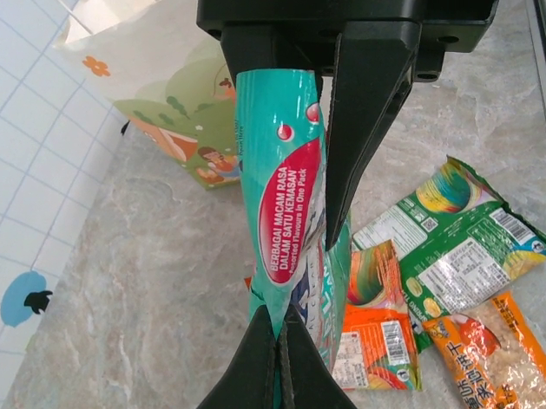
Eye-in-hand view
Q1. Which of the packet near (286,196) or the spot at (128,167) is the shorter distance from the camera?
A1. The packet near (286,196)

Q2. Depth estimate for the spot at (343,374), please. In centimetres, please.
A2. About 30.9 centimetres

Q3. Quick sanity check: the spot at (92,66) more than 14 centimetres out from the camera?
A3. Yes

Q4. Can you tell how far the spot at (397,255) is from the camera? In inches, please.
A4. About 13.3 inches

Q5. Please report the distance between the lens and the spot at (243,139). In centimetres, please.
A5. About 8.1 centimetres

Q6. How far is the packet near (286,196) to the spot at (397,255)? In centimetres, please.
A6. About 28.8 centimetres

